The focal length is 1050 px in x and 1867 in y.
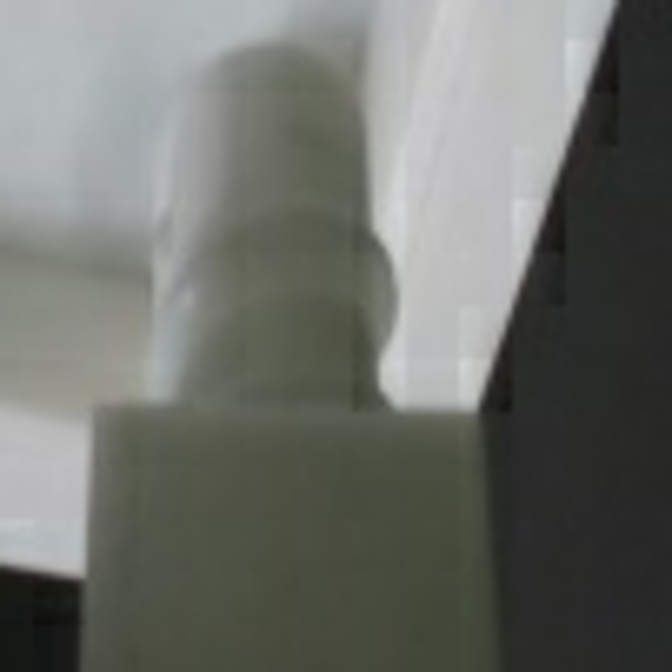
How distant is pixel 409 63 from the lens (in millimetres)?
175

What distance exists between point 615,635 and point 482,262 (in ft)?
0.407

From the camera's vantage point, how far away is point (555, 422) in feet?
0.828

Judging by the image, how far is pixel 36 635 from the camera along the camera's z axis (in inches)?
10.18

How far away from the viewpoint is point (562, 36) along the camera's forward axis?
171 millimetres

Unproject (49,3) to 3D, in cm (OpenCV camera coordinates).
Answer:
(-5.1, -3.4, 18.4)

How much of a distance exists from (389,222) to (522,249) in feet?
0.078

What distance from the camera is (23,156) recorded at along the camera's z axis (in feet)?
0.644

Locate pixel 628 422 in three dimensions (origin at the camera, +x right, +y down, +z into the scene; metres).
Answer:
(0.067, 0.012, 0.256)

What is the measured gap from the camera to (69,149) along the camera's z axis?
0.197 metres

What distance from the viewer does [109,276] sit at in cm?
21.1

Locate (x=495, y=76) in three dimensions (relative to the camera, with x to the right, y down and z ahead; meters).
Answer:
(0.025, -0.023, 0.173)

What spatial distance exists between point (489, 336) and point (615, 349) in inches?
2.38

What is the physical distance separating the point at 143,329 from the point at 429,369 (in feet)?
0.189

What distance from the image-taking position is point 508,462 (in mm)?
256

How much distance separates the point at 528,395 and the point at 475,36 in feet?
0.290

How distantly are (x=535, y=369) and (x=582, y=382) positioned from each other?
0.012 metres

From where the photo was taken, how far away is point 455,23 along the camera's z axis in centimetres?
16.7
